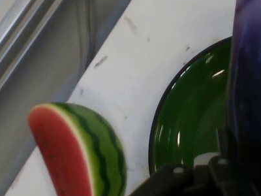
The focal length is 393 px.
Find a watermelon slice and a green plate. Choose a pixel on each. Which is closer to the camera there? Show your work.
Watermelon slice: at (79, 160), depth ~ 35.9 cm
Green plate: at (186, 119), depth ~ 39.9 cm
Compare the depths: 35.9 < 39.9
Closer to the camera: watermelon slice
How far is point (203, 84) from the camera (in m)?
0.401
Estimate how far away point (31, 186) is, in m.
0.420
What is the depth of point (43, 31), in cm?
54.7
